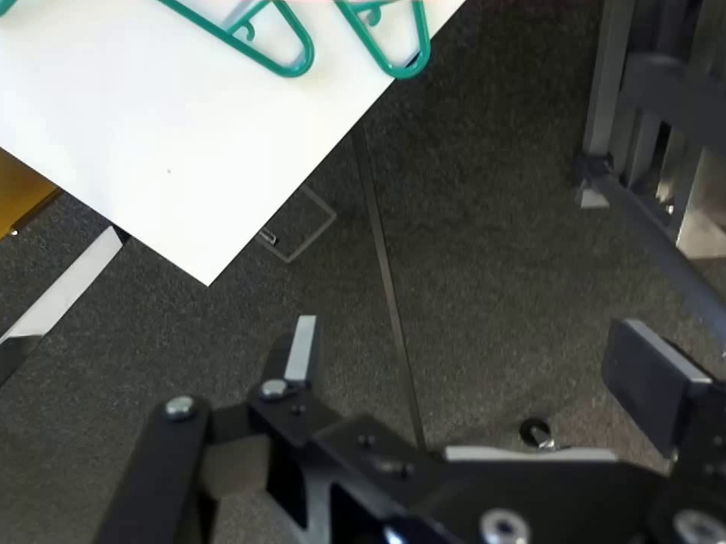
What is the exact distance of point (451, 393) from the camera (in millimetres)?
1710

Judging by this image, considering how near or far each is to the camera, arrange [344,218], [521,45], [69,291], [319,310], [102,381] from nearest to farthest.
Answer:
[69,291] → [521,45] → [344,218] → [319,310] → [102,381]

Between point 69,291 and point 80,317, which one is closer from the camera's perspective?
point 69,291

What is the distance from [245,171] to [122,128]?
0.395ft

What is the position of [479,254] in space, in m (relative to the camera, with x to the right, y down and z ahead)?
(0.318, -0.049, 1.422)

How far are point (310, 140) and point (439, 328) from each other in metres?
1.150

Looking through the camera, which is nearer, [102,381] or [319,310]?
[319,310]

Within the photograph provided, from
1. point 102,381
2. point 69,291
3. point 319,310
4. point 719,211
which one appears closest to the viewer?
point 69,291

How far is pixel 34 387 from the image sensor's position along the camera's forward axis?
1.753 metres

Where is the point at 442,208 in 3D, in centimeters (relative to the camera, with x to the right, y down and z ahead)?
(20.8, -16.5, 135.0)

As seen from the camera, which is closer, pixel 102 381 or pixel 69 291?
pixel 69 291

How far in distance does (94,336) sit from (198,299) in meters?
0.388

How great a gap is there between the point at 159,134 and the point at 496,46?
2.890 ft

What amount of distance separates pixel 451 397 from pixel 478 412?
0.119m

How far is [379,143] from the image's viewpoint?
1256 mm

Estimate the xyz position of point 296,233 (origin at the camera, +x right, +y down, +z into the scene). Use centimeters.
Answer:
(-18.2, -10.6, 140.5)

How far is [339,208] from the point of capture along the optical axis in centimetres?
136.3

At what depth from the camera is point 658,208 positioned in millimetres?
1167

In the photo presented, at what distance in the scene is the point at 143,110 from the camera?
0.483 metres

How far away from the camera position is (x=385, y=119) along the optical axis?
4.023 ft

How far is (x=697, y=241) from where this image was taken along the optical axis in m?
1.022

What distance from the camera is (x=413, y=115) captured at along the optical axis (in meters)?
1.220

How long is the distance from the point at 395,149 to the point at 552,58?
39.7 centimetres
